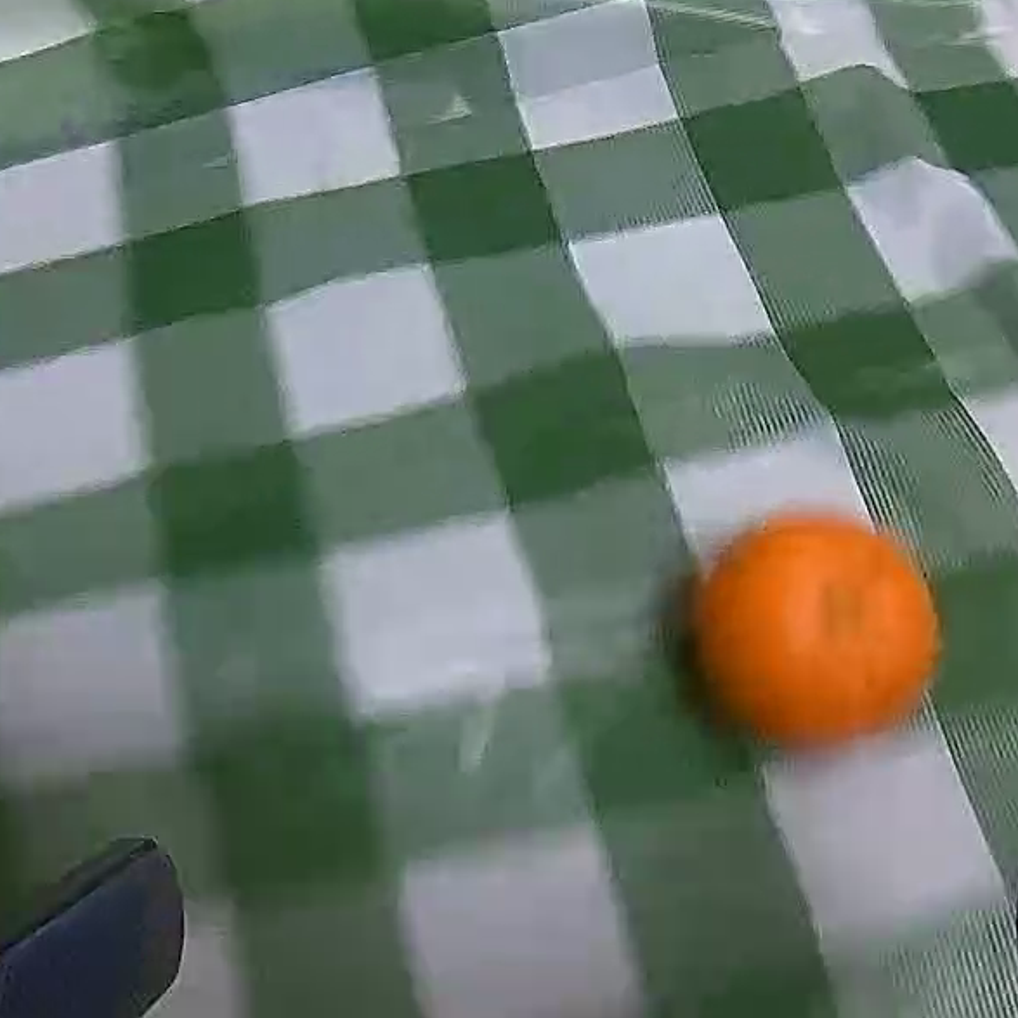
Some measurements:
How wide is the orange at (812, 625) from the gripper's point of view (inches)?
1.5 in.
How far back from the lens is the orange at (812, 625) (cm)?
19.0 cm.
